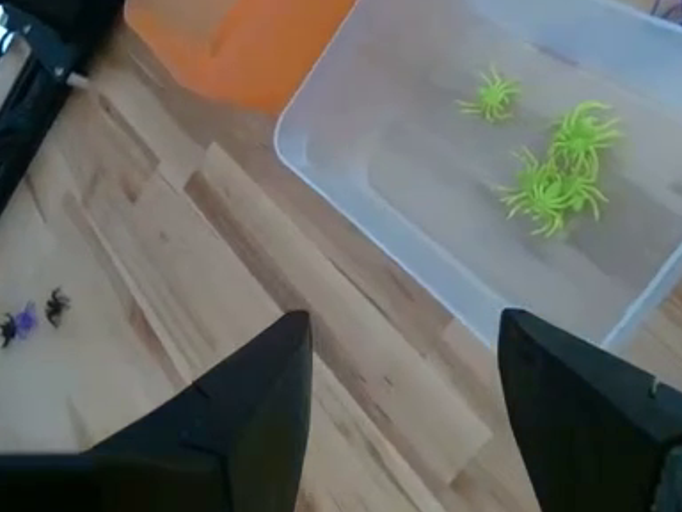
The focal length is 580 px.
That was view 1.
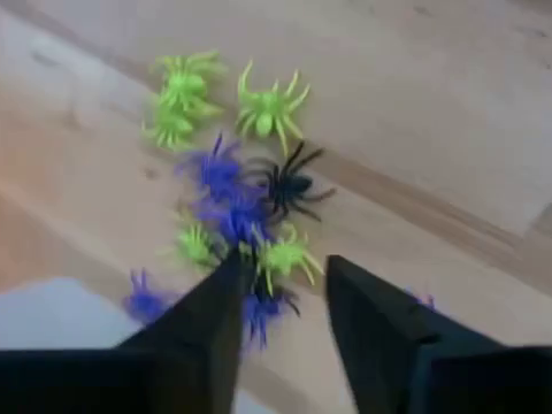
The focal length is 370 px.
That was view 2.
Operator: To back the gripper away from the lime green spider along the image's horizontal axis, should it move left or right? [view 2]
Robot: right
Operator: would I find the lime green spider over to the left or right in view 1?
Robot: right
